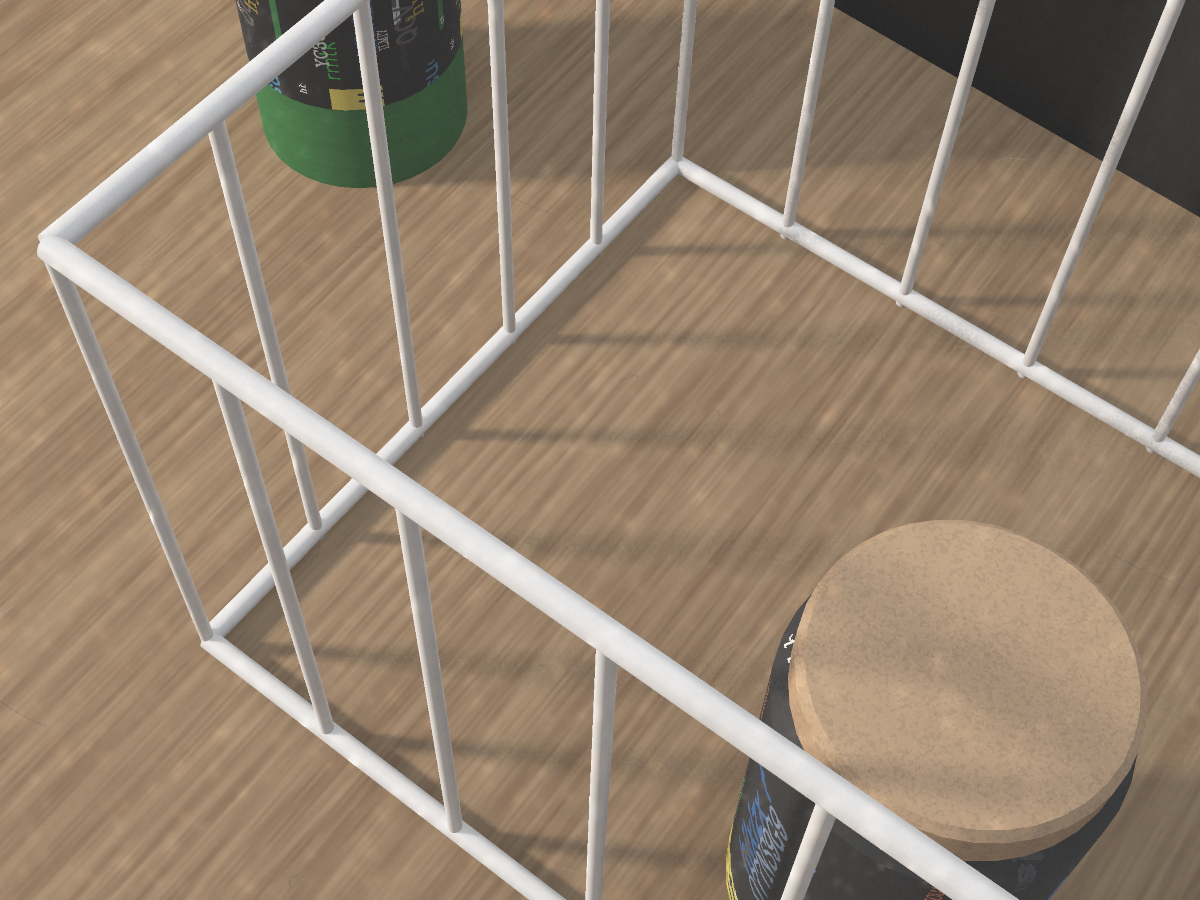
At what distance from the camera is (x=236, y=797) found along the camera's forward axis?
485 millimetres

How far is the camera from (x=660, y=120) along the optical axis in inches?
24.66

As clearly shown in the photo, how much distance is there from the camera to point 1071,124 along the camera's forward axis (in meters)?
0.618

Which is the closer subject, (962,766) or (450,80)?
(962,766)

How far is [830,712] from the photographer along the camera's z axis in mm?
349

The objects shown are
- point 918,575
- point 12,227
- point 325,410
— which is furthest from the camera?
point 12,227

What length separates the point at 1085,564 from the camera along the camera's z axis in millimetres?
531

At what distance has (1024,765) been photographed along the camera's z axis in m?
0.344

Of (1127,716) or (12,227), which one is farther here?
(12,227)

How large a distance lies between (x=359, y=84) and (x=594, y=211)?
8.9cm

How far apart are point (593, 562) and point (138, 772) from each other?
5.86 inches

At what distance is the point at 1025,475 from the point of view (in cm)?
54.8

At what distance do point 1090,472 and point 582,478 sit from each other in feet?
0.541

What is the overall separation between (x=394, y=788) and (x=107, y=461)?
15.0cm

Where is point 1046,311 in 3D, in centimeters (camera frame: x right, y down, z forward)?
(14.2, -4.4, 53.7)

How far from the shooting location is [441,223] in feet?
1.963

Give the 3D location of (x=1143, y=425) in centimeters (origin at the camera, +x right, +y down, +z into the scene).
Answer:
(17.7, -0.8, 55.0)

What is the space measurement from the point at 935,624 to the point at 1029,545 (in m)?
0.030

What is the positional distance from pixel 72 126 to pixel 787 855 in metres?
0.392

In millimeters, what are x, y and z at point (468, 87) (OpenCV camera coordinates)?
(-49, -136, 633)

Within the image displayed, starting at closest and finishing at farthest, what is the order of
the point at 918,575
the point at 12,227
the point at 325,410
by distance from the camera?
the point at 918,575
the point at 325,410
the point at 12,227

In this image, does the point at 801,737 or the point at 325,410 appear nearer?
the point at 801,737

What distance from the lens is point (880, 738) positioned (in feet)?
1.136
